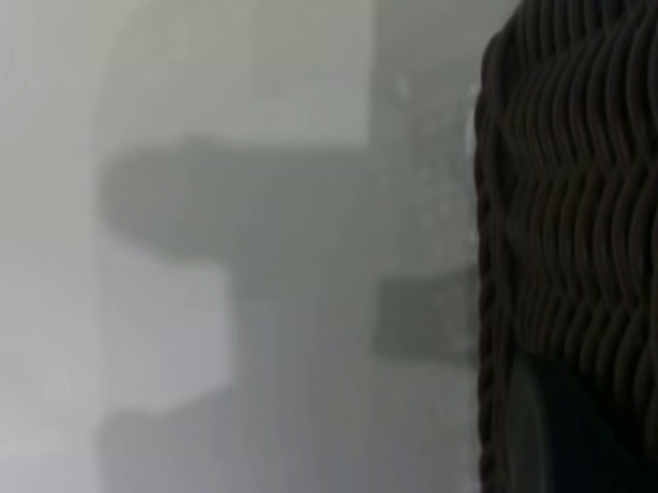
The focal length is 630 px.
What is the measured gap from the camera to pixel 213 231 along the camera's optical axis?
0.196 m

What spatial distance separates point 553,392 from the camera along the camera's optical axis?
0.108 meters

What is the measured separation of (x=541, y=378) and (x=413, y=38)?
0.130m

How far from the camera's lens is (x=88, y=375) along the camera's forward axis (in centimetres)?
19.1

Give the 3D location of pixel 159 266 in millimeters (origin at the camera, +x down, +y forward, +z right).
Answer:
(4, 194, -54)

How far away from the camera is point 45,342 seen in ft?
0.621

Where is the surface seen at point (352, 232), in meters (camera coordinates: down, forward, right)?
(-0.007, 0.202, 0.005)

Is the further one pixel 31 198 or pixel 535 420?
pixel 31 198

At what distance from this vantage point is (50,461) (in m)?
0.190

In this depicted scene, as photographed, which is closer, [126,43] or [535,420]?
[535,420]

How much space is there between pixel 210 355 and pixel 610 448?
13.0 centimetres

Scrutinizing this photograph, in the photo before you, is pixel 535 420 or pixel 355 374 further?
pixel 355 374

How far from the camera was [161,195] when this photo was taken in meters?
0.193

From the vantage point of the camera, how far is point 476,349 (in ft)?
0.682

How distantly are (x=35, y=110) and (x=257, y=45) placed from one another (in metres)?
0.069

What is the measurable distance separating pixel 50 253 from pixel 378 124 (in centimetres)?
10.8

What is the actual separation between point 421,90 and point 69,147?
0.361 ft

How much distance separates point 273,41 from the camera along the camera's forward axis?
0.197 metres

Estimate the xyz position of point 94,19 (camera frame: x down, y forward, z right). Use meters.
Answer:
(-0.071, 0.191, -0.073)

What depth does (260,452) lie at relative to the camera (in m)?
0.198

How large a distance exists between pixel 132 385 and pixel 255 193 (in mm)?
70
